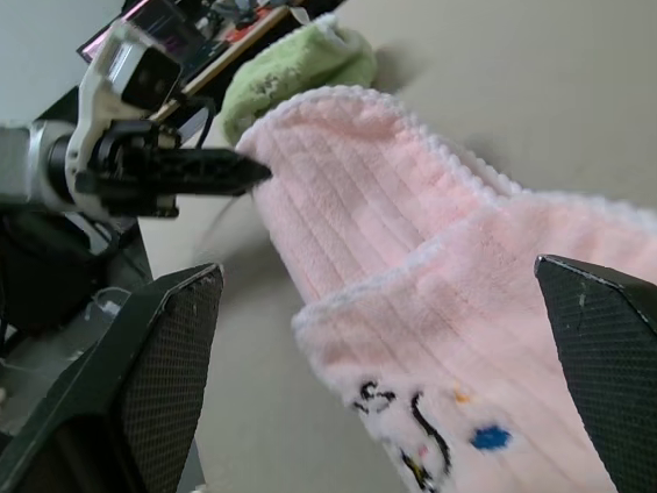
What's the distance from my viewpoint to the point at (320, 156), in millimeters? The point at (320, 156) is at a depth of 276 millimeters.
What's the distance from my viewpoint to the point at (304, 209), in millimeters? The point at (304, 209) is at a depth of 267 millimeters.
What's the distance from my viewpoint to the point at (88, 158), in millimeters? The point at (88, 158) is at a depth of 277 millimeters.
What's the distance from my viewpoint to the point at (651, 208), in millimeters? The point at (651, 208) is at a depth of 178 millimeters.
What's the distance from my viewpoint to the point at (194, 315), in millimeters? The point at (194, 315) is at a depth of 85 millimeters.
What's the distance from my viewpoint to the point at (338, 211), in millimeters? The point at (338, 211) is at a depth of 262 millimeters.
